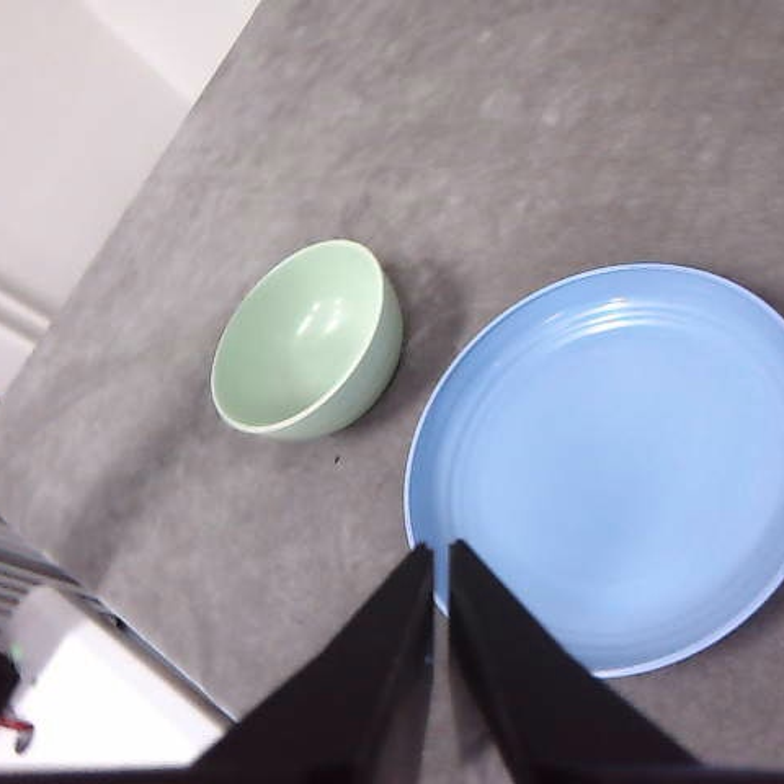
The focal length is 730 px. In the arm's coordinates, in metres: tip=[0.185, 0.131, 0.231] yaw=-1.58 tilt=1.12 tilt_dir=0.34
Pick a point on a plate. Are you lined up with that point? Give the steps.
Plate: at (621, 459)
Where the gripper would land if it went straight down: (771, 770)
Error right in the image ≈ -0.030 m
Error up in the image ≈ 0.131 m
Image right, in the arm's axes = (cos(yaw), sin(yaw)) = (cos(-1.58), sin(-1.58)) = (-0.009, -1.000)
Image up, in the arm's axes = (-sin(yaw), cos(yaw)) = (1.000, -0.009)
Move = error right × image right + error up × image up = -0.030 × (-0.009, -1.000) + 0.131 × (1.000, -0.009) = (0.131, 0.029) m
Goal = tip + move = (0.185, 0.131) + (0.131, 0.029) = (0.316, 0.160) m
Length of the move = √(0.131² + 0.029²) = 0.134 m
Lined up (within 0.02 m)? 0.134 ≥ 0.02, so no
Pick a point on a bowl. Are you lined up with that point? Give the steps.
Bowl: at (307, 342)
Where the gripper would land if it went straight down: (771, 770)
Error right in the image ≈ -0.239 m
Error up in the image ≈ 0.292 m
Image right, in the arm's axes = (cos(yaw), sin(yaw)) = (cos(-1.58), sin(-1.58)) = (-0.009, -1.000)
Image up, in the arm's axes = (-sin(yaw), cos(yaw)) = (1.000, -0.009)
Move = error right × image right + error up × image up = -0.239 × (-0.009, -1.000) + 0.292 × (1.000, -0.009) = (0.294, 0.236) m
Goal = tip + move = (0.185, 0.131) + (0.294, 0.236) = (0.479, 0.367) m
Length of the move = √(0.294² + 0.236²) = 0.377 m
Lined up (within 0.02 m)? 0.377 ≥ 0.02, so no
